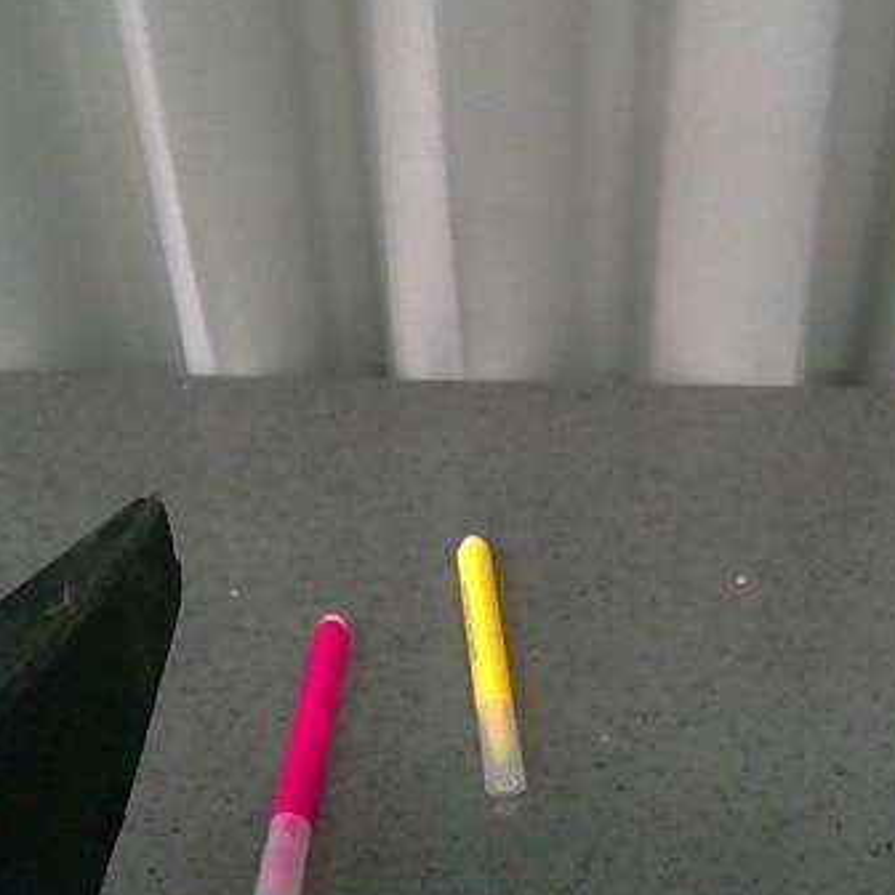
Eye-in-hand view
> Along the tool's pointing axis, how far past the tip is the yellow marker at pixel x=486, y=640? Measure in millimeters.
241mm
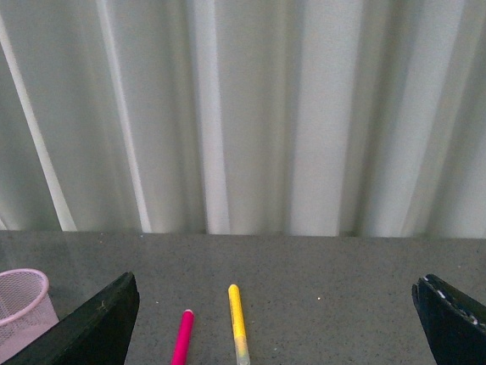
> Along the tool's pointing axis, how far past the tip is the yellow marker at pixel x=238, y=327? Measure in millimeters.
225mm
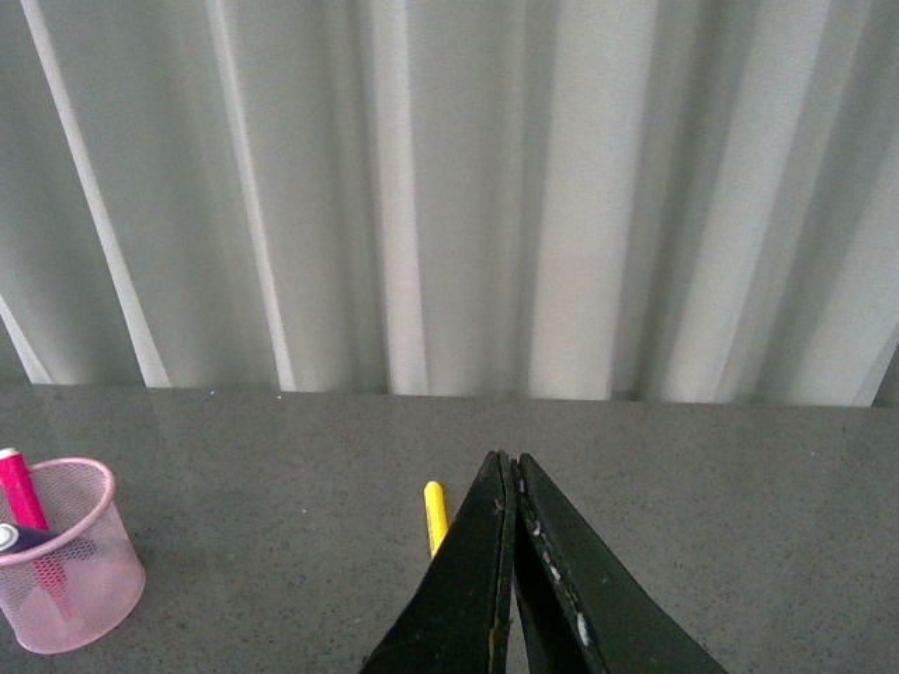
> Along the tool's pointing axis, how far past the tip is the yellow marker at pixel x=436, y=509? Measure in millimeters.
258mm
